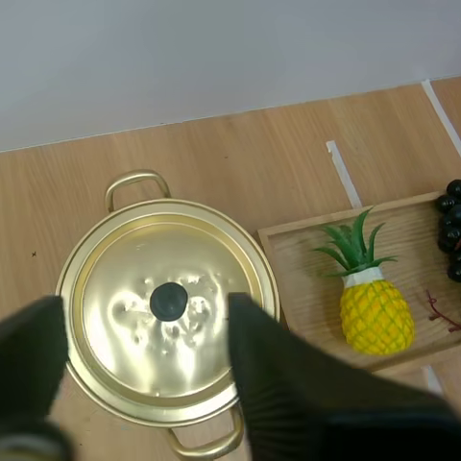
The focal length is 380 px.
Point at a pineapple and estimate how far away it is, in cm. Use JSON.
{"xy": [376, 314], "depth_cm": 31.0}
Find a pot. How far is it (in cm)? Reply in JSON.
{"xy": [147, 280], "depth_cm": 28.8}
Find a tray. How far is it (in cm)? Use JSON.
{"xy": [309, 295], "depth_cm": 36.7}
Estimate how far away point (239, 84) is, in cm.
39.3
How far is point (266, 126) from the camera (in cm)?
43.9
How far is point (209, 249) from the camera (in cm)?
30.6
